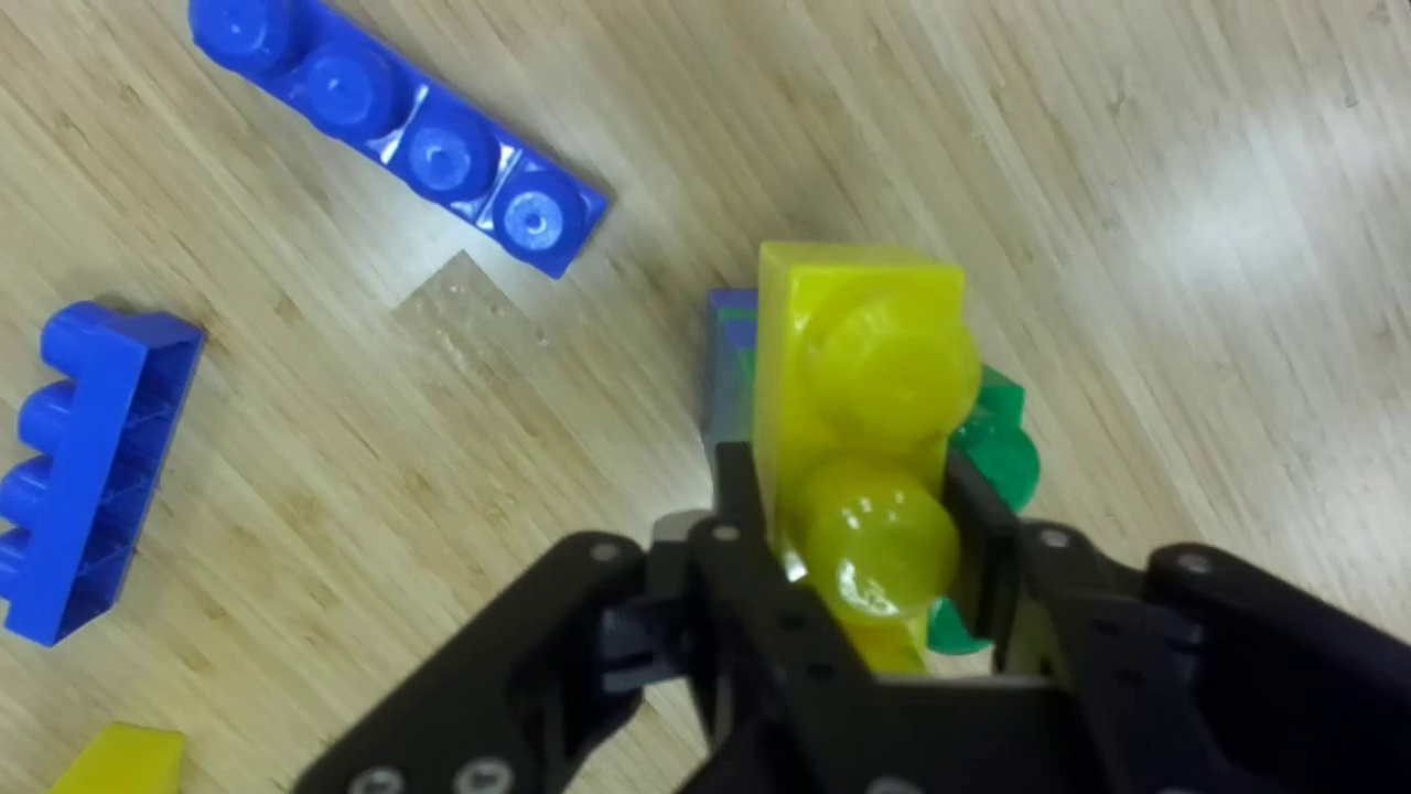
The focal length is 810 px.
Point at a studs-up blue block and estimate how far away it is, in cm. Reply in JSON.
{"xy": [281, 42], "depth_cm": 22.3}
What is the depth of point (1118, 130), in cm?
30.1
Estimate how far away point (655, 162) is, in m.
0.292
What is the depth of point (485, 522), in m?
0.330
